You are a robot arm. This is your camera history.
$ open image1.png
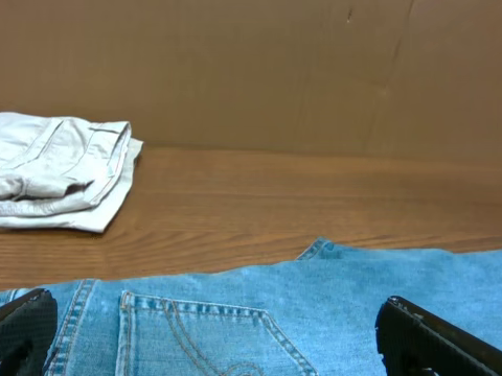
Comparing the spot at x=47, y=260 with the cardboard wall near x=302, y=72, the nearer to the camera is the spot at x=47, y=260.
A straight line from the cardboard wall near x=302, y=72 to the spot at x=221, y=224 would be 31.5cm long.
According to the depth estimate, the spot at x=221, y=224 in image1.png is 42.3cm from the camera.
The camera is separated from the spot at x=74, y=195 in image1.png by 38.4cm.
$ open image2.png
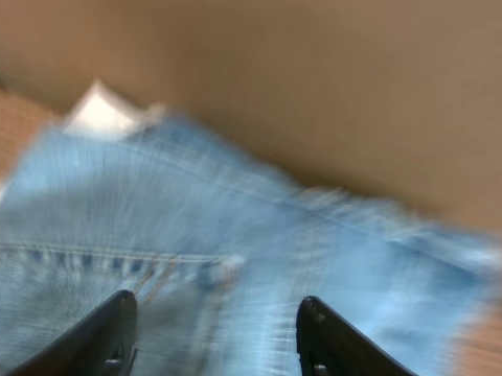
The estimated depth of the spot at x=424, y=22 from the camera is 12.3cm.
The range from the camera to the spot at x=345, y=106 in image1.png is 63.0cm.
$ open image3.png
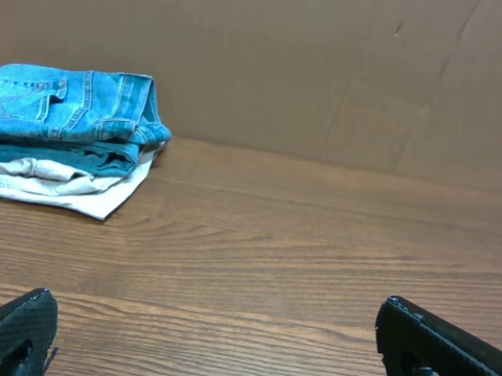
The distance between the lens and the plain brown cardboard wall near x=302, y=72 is 56.5cm.
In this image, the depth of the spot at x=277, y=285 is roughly 34.7cm.
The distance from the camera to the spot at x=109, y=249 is 33.0cm.
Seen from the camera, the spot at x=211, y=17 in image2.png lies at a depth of 14.7cm.
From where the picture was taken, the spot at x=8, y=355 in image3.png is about 7.2cm away.
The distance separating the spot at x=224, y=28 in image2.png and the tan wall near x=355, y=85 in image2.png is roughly 6.3cm.
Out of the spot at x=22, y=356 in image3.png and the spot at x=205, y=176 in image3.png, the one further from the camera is the spot at x=205, y=176 in image3.png.
